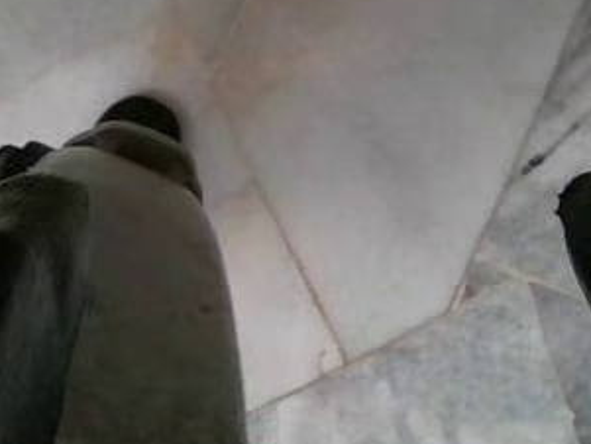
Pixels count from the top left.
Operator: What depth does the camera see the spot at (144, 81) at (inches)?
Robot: The camera is 23.2 inches from the spot at (144, 81).
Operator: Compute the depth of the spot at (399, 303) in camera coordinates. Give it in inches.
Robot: Estimated at 25.7 inches.
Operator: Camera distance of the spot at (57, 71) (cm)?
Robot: Estimated at 57.9 centimetres.
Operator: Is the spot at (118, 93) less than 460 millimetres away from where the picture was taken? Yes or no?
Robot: No.
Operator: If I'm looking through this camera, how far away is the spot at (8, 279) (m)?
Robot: The spot at (8, 279) sits about 0.071 metres away.
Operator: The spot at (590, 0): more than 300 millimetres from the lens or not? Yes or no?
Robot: Yes.
